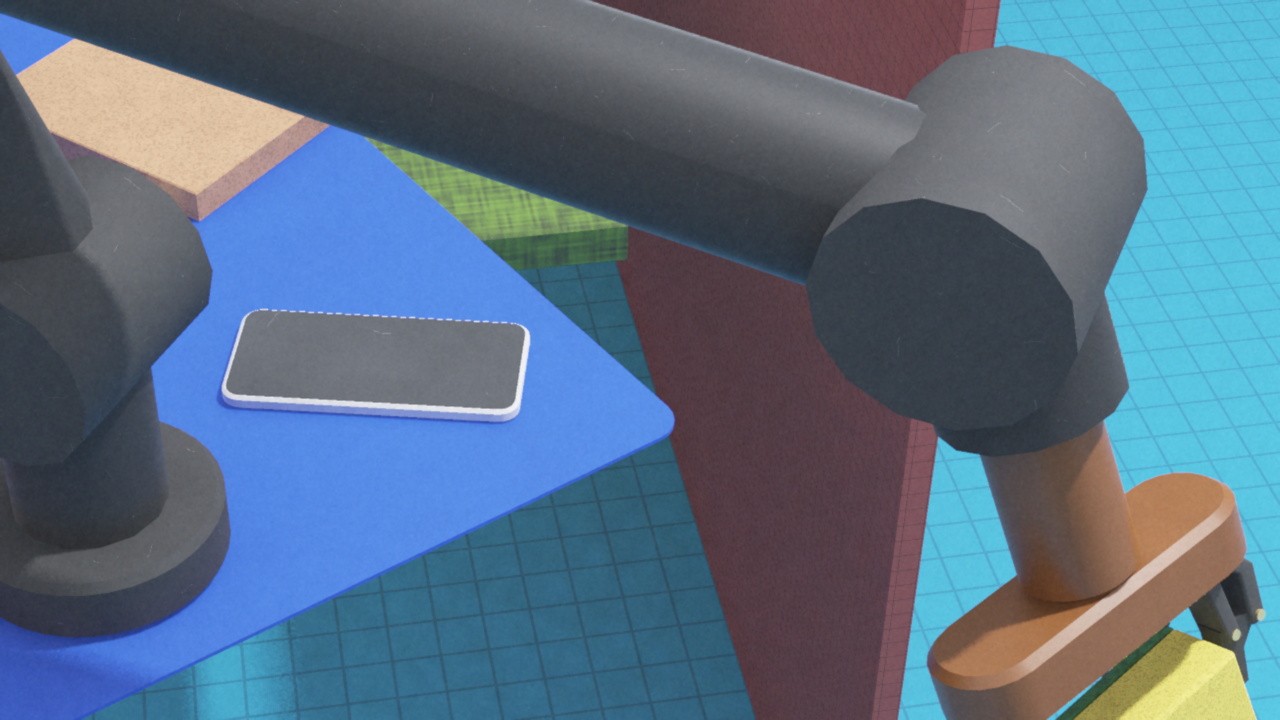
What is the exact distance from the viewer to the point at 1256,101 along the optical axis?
2.851 m

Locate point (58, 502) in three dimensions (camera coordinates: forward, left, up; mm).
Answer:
(1035, 264, -65)

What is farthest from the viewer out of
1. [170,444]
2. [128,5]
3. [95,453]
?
[170,444]

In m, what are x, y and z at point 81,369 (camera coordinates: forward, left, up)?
(0.955, 0.234, -0.004)

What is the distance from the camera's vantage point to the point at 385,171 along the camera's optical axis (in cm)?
135.2

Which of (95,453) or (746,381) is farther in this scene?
(746,381)

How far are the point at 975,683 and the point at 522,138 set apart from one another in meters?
0.258

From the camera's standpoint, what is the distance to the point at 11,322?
3.100 ft

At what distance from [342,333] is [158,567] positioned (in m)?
0.214

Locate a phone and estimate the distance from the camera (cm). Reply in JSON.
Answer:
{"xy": [378, 365], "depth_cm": 120.2}

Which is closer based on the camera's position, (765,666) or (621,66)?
(621,66)

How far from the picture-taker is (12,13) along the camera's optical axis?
87.8 cm

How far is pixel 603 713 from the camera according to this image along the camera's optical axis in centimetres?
205.1

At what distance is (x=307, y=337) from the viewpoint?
1.219m

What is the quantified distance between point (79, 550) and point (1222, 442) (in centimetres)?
155.8

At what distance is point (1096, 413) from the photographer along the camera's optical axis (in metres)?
0.809

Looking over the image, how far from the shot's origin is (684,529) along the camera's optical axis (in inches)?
88.03

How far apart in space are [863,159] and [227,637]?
434mm
